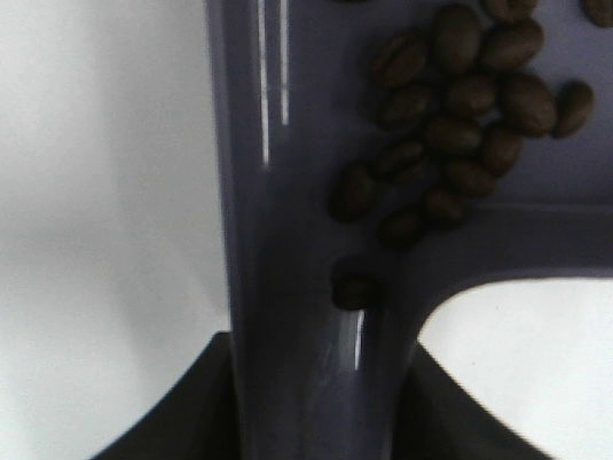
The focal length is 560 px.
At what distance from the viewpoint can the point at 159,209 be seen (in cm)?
12.8

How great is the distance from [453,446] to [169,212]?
8.0cm

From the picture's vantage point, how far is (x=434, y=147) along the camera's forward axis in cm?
10.9

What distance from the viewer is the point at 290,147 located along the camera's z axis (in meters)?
0.111

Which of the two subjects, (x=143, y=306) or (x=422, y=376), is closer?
(x=422, y=376)

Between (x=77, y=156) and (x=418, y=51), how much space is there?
0.239 feet

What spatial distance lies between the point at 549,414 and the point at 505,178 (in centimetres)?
10.0

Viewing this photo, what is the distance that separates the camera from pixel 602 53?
0.350 ft

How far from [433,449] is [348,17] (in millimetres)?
73

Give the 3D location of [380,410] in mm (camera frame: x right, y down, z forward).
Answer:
(15, 37, 117)

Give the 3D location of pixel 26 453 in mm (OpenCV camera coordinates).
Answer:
(-75, 60, 155)

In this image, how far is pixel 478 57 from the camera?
0.103 meters

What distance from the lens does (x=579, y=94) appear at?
4.25 inches

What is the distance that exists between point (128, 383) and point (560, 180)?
11.6 cm

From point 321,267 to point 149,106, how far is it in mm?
49

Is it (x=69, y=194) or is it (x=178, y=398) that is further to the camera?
(x=69, y=194)

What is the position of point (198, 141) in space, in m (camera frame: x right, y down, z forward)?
(-0.023, -0.019, 0.122)

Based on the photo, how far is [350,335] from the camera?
0.127 m

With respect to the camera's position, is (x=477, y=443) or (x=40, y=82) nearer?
(x=477, y=443)

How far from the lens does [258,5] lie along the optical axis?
3.99 inches

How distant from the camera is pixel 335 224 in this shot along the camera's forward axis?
11.7 centimetres
